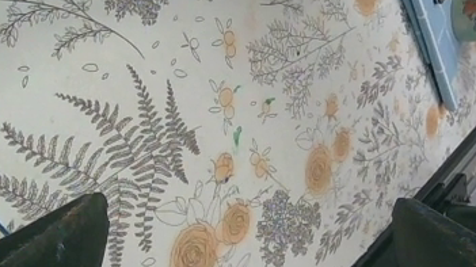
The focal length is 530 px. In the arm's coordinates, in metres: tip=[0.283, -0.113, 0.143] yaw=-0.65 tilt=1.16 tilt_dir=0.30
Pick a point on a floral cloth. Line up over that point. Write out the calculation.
Floral cloth: at (139, 10)
Spot straight below the gripper: (12, 179)
Gap right in the picture ~ 0.066 m
Gap up in the picture ~ 0.083 m
Picture right, in the arm's axes = (cos(yaw), sin(yaw)) = (cos(-0.65), sin(-0.65)) = (0.796, -0.605)
Picture up, in the arm's axes = (-sin(yaw), cos(yaw)) = (0.605, 0.796)
Move = gap right * picture right + gap up * picture up = 0.066 * (0.796, -0.605) + 0.083 * (0.605, 0.796) = (0.103, 0.026) m
New position = tip + move = (0.283, -0.113) + (0.103, 0.026) = (0.386, -0.087) m
Length of the move = sqrt(0.103**2 + 0.026**2) = 0.106 m
Lined up to begin with (within 0.02 m)? 0.106 >= 0.02, so no
